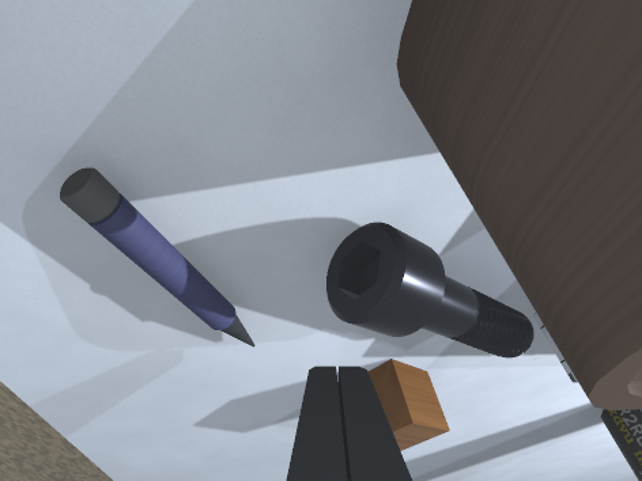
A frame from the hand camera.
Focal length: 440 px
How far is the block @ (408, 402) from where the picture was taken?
roughly 19.7 cm
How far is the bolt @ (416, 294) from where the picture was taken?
roughly 12.0 cm
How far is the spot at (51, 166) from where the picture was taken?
roughly 9.9 cm
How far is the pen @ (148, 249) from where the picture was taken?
roughly 11.2 cm
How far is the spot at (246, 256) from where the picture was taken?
roughly 13.6 cm
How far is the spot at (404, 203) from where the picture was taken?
roughly 13.3 cm
